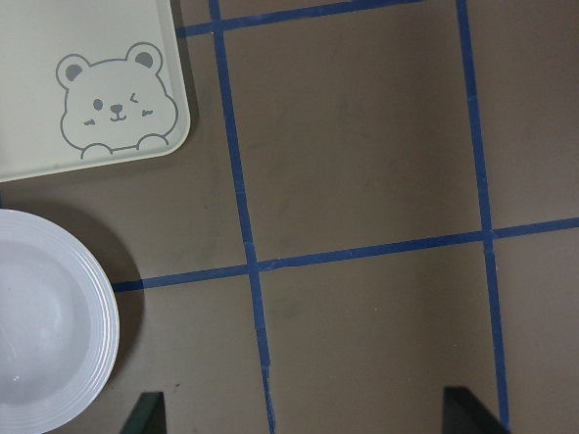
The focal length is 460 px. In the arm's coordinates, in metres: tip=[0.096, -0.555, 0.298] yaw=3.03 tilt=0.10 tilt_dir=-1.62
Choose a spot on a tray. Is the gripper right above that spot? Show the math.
Tray: at (59, 88)
Spot straight below the gripper: (282, 287)
Offset right in the image ≈ -0.213 m
Offset up in the image ≈ 0.203 m
Image right, in the arm's axes = (cos(yaw), sin(yaw)) = (cos(3.03), sin(3.03)) = (-0.994, 0.111)
Image up, in the arm's axes = (-sin(yaw), cos(yaw)) = (-0.111, -0.994)
Move = offset right · image right + offset up · image up = -0.213 · (-0.994, 0.111) + 0.203 · (-0.111, -0.994) = (0.189, -0.225) m
New position = tip + move = (0.096, -0.555) + (0.189, -0.225) = (0.285, -0.780) m
Distance to move = √(0.189² + (-0.225)²) = 0.294 m
Lined up (within 0.02 m)? 0.294 ≥ 0.02, so no
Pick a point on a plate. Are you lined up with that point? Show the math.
Plate: at (25, 323)
Spot straight below the gripper: (282, 287)
Offset right in the image ≈ -0.262 m
Offset up in the image ≈ -0.029 m
Image right, in the arm's axes = (cos(yaw), sin(yaw)) = (cos(3.03), sin(3.03)) = (-0.994, 0.111)
Image up, in the arm's axes = (-sin(yaw), cos(yaw)) = (-0.111, -0.994)
Move = offset right · image right + offset up · image up = -0.262 · (-0.994, 0.111) + (-0.029) · (-0.111, -0.994) = (0.264, 0.000) m
New position = tip + move = (0.096, -0.555) + (0.264, 0.000) = (0.360, -0.555) m
Distance to move = √(0.264² + 0.000²) = 0.264 m
Lined up (within 0.02 m)? 0.264 ≥ 0.02, so no
